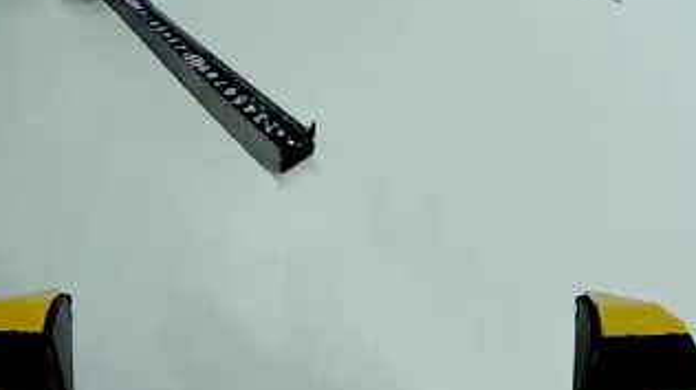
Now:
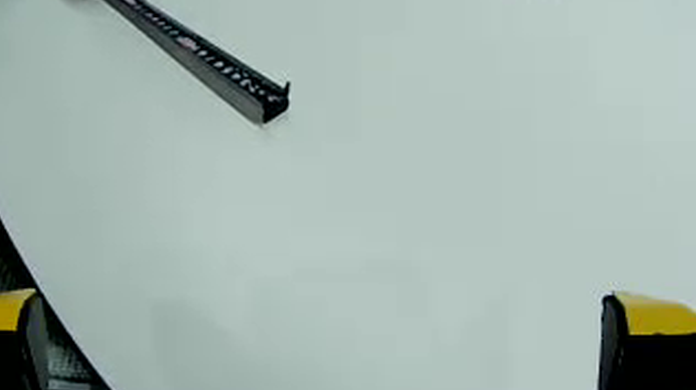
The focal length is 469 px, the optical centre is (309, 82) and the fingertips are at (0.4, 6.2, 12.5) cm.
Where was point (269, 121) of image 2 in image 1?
[288, 170]
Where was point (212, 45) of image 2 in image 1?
[224, 65]
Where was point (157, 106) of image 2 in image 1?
[154, 141]
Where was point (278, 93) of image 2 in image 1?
[301, 136]
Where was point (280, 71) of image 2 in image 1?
[303, 108]
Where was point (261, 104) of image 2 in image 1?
[278, 149]
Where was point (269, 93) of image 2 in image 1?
[290, 135]
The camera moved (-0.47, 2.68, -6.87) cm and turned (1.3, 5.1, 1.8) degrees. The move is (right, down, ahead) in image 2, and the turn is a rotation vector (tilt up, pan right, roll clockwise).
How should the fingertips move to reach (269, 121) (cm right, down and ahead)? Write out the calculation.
Match in image 1: (288, 170)
Lens distortion: small
Without the rotation = (288, 170) rotated by (-1.3, -5.1, -1.8) degrees = (249, 183)
Parallax in y = 183 − 121 = 62 px
Pixels from centre = 183 − 82 = 101 px
Depth = (focal length × move down − pixels from centre × move ahead) ÷ parallax = (469 × 2.68 − 101 × (-6.87)) ÷ 62 = (1256.92 − (-693.87)) ÷ 62 = 1950.79 ÷ 62 = 31.5 cm
Right of the camera = (x − centre x) × depth ÷ focal length = (269 − 309) × 31.5 ÷ 469 = -2.7 cm
Down from the camera = (y − centre y) × depth ÷ focal length = (121 − 82) × 31.5 ÷ 469 = 2.6 cm
From the fingertips = (right, down, depth) − fingertips = (-2.7, 2.6, 31.5) − (0.4, 6.2, 12.5) = (-3.1, -3.6, 19.0) cm
Between the fingers? no
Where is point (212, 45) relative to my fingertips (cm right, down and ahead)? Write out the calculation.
Match in image 1: (224, 65)
Lens distortion: small
Without the rotation = (224, 65) rotated by (-1.3, -5.1, -1.8) degrees = (180, 79)
Parallax in y = 79 − 45 = 34 px
Pixels from centre = 79 − 82 = -3 px
Depth = (focal length × move down − pixels from centre × move ahead) ÷ parallax = (469 × 2.68 − (-3) × (-6.87)) ÷ 34 = (1256.92 − 20.61) ÷ 34 = 1236.31 ÷ 34 = 36.4 cm
Right of the camera = (x − centre x) × depth ÷ focal length = (212 − 309) × 36.4 ÷ 469 = -7.5 cm
Down from the camera = (y − centre y) × depth ÷ focal length = (45 − 82) × 36.4 ÷ 469 = -2.9 cm
From the fingertips = (right, down, depth) − fingertips = (-7.5, -2.9, 36.4) − (0.4, 6.2, 12.5) = (-7.9, -9.1, 23.9) cm
Between the fingers? no
